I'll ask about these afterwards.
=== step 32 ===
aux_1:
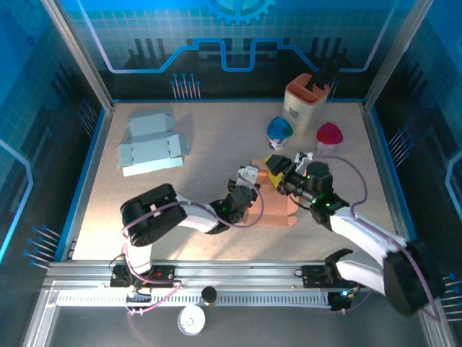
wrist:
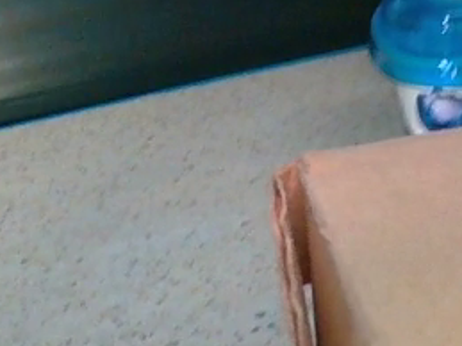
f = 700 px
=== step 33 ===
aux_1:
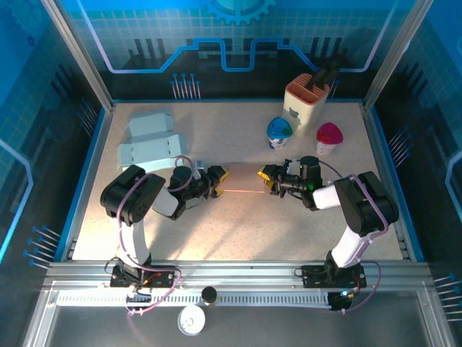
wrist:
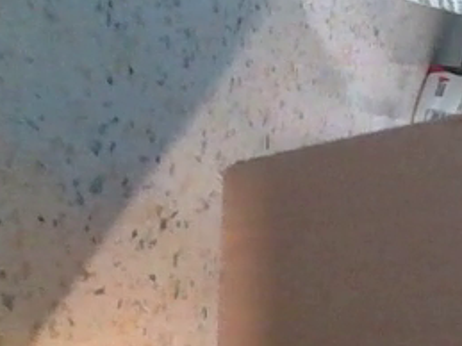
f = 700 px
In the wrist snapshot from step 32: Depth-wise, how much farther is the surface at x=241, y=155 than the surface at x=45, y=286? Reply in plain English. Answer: The front-to-back separation from the surface at x=45, y=286 back to the surface at x=241, y=155 is 0.072 meters.
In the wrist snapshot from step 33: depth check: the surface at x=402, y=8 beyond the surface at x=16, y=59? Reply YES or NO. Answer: YES
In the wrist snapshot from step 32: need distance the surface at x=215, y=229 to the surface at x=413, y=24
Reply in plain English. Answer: The surface at x=215, y=229 and the surface at x=413, y=24 are 0.147 meters apart.
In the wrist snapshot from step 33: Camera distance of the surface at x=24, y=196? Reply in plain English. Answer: The image puts the surface at x=24, y=196 at a depth of 0.108 meters.
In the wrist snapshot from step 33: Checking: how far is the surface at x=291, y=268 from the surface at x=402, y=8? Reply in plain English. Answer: The Euclidean distance from the surface at x=291, y=268 to the surface at x=402, y=8 measures 0.265 meters.
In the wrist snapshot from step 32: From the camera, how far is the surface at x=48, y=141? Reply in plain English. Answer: The z-distance from the camera to the surface at x=48, y=141 is 0.476 meters.
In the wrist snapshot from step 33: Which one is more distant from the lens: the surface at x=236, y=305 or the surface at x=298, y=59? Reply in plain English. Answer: Out of the surface at x=236, y=305 and the surface at x=298, y=59, the one further from the camera is the surface at x=298, y=59.
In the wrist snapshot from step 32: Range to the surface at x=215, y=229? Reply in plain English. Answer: The distance between the lens and the surface at x=215, y=229 is 0.353 meters.
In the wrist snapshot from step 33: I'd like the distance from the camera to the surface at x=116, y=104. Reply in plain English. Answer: The depth of the surface at x=116, y=104 is 0.127 meters.
